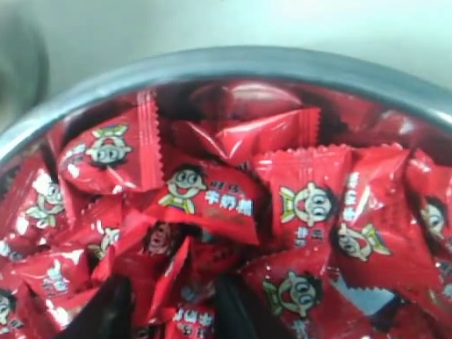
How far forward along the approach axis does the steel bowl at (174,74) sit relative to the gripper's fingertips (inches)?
1.0 inches.
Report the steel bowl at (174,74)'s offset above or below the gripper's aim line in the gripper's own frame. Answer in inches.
2.3 inches up.
